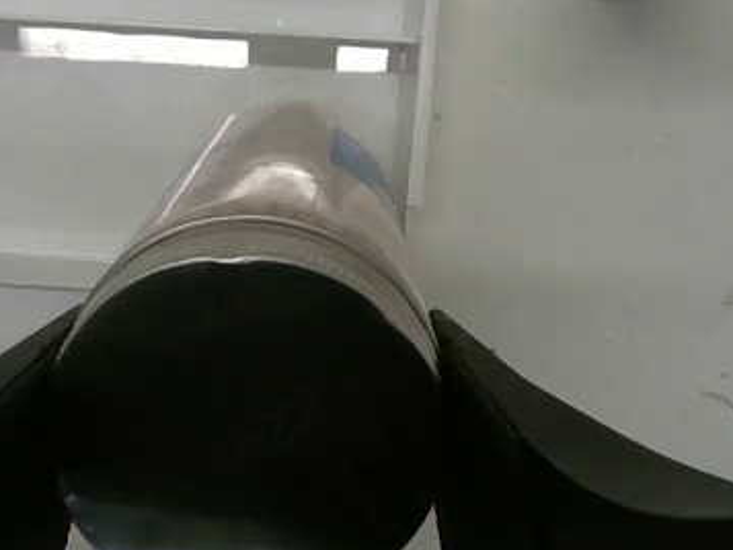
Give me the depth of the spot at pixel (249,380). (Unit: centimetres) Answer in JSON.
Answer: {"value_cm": 10.7}
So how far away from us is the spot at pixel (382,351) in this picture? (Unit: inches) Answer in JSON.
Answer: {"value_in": 4.3}
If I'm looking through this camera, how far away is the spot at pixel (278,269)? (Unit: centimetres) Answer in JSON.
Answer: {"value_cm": 10.4}
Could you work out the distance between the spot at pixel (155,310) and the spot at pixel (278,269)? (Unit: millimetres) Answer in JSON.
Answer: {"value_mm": 17}
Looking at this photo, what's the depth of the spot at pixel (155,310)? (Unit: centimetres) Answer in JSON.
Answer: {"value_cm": 10.4}
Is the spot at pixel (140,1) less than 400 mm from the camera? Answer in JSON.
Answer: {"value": true}
